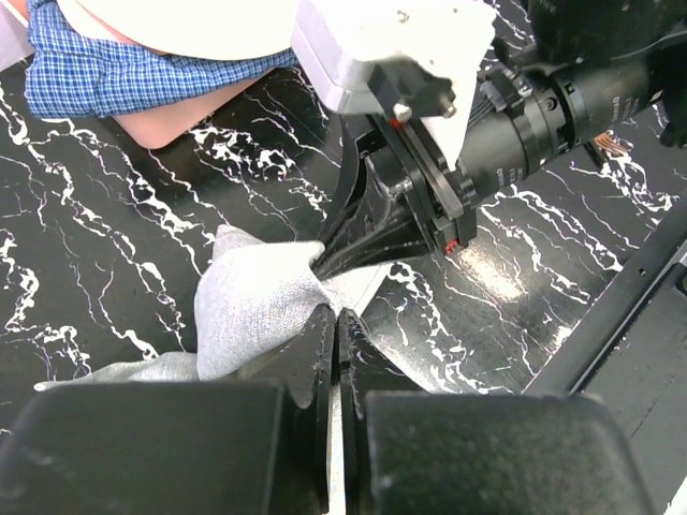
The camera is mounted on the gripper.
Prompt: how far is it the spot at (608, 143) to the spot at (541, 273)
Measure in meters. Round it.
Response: 0.21 m

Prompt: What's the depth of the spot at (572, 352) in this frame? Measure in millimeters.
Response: Estimated at 445 mm.

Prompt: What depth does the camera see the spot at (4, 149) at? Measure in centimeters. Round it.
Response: About 48 cm.

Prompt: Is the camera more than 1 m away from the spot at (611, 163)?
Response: no

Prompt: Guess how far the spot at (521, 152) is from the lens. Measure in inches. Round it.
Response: Close to 8 in.

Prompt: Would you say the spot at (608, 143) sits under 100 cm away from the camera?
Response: yes

